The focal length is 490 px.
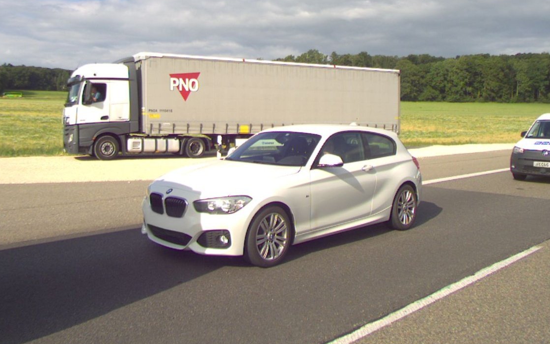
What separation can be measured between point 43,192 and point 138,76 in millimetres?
10523

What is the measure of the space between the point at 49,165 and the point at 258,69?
9.69m

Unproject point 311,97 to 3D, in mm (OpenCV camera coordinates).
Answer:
(1631, -3354, 22707)

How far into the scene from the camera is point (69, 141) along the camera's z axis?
1774cm

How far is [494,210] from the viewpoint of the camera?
28.4 ft

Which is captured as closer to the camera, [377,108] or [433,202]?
[433,202]

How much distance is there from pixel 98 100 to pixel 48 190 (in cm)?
877

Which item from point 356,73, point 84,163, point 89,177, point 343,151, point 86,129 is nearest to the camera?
point 343,151

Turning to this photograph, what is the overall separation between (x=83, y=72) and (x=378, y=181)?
1433 centimetres

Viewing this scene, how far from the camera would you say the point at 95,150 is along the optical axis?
18.0 m

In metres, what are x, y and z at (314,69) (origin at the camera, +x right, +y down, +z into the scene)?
(1.79, -4.59, 22.67)

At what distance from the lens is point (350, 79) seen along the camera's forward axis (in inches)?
936

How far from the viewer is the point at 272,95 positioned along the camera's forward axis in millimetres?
21603

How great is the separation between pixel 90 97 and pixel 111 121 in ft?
4.12

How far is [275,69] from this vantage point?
21607mm

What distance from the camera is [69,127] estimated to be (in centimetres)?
1767

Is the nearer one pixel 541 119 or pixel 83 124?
pixel 541 119

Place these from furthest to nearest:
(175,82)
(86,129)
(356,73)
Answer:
(356,73) → (175,82) → (86,129)

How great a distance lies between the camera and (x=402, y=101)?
25711mm

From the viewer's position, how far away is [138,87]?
19.1 metres

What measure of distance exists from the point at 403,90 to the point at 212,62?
35.2 feet

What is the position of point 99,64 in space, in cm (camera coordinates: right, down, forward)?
(-670, -393, 1771)

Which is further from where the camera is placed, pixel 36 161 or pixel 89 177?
pixel 36 161
